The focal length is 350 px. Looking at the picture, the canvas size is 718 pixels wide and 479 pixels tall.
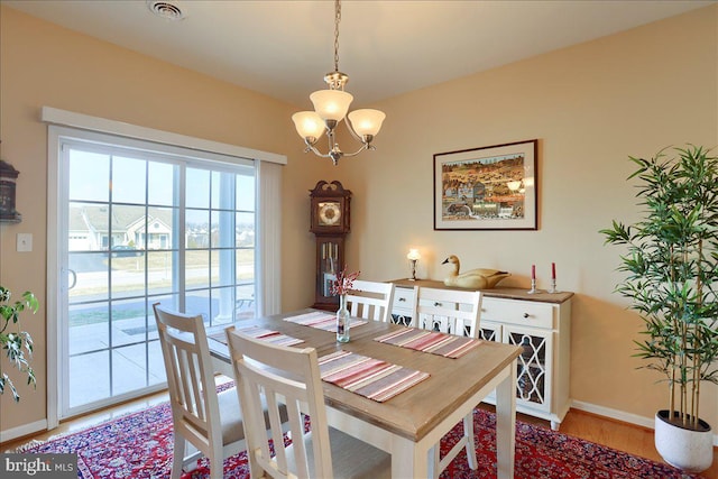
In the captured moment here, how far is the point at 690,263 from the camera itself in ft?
6.29

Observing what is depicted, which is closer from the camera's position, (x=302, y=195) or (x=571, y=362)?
(x=571, y=362)

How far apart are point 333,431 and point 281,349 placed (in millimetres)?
723

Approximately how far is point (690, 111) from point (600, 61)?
0.66 meters

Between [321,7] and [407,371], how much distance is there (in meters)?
2.16

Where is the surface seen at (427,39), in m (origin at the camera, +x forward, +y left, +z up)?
(2.54, -0.49, 1.43)

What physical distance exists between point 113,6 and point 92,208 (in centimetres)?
134

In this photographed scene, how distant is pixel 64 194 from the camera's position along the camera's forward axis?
95.3 inches

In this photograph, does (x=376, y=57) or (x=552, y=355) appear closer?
(x=552, y=355)

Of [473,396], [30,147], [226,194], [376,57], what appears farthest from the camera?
[226,194]

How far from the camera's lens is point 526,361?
2.43 metres

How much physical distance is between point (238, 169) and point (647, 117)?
328 centimetres

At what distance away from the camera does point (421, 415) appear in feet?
3.37

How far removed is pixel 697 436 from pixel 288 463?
6.99ft

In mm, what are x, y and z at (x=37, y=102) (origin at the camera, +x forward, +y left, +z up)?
(2275, 2063, 878)

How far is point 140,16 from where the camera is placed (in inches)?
89.0

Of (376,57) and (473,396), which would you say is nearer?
(473,396)

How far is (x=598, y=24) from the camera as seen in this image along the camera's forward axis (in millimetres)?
2369

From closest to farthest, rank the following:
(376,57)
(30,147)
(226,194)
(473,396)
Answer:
(473,396)
(30,147)
(376,57)
(226,194)

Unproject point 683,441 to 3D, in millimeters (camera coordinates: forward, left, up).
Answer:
(1887, -1729, -1075)

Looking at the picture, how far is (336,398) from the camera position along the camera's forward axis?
1.14 metres

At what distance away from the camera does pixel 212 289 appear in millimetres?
3250

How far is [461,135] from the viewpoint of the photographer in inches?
125
